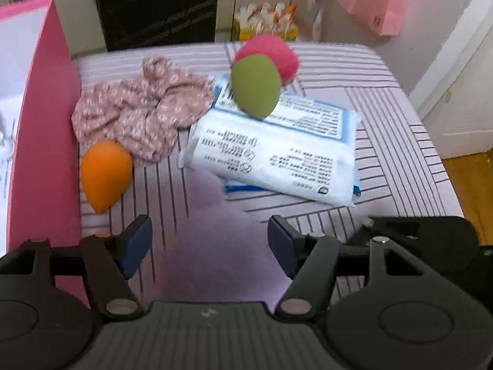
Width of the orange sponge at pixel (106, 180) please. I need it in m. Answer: 0.047
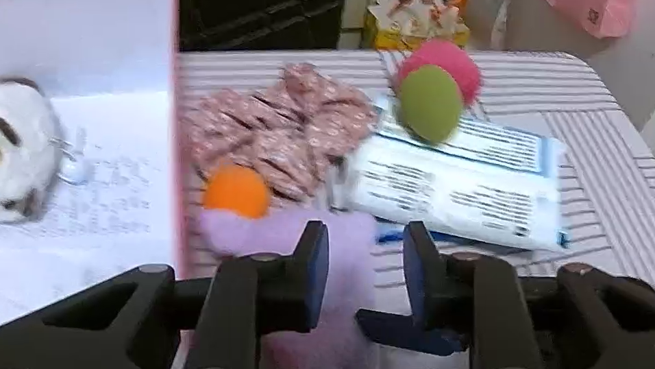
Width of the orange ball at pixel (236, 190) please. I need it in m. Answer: 0.037
